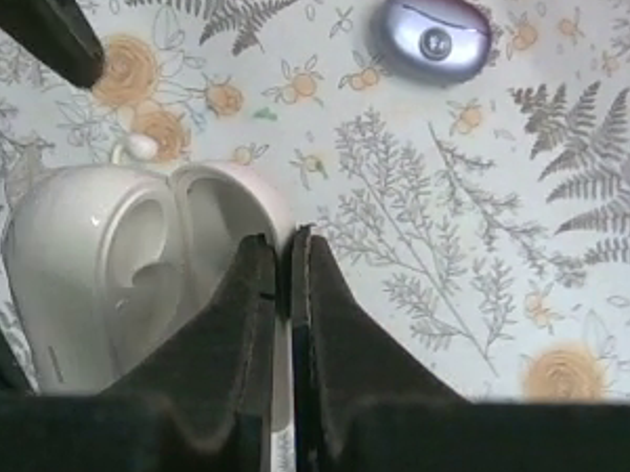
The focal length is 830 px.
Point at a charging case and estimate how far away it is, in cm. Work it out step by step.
Position in the image: (118, 250)
Endpoints: (23, 322), (224, 164)
Size in pixels = √((224 - 23)² + (322 - 164)²) = 256 px
Actual size ≈ 4.3 cm
Distance = focal length × actual size / size in pixels = 830 × 4.3 / 256 = 13.9 cm
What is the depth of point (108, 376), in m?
0.137
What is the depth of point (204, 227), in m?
0.150
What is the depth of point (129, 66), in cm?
43.7
